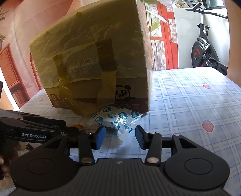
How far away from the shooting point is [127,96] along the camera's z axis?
21.1cm

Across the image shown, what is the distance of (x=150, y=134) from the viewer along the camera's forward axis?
0.09m

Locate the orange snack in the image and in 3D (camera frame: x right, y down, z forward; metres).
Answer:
(77, 126), at (-0.085, 0.055, 0.217)

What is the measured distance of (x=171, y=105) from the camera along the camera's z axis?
0.738 ft

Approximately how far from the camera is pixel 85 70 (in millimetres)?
199

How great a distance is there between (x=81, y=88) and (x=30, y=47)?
0.654ft

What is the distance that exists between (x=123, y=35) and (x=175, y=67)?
1.966 feet

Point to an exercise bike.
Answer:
(206, 50)

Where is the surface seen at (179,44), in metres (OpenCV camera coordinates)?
(0.846, -0.770, 1.286)

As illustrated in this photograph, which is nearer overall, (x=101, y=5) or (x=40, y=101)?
(x=101, y=5)

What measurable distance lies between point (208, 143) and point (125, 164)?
0.16 metres

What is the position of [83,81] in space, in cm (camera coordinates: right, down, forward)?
(-7.2, -3.6, 21.4)

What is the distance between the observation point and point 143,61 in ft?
0.55

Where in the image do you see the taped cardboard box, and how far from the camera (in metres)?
(93, 52), 0.177 metres

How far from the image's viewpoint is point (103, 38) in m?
0.16

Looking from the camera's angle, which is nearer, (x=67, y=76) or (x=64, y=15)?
(x=64, y=15)

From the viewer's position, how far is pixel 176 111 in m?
0.21

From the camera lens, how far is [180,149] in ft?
0.20

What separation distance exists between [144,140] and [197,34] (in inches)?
69.19

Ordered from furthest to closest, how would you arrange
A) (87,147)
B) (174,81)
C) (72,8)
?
1. (72,8)
2. (174,81)
3. (87,147)
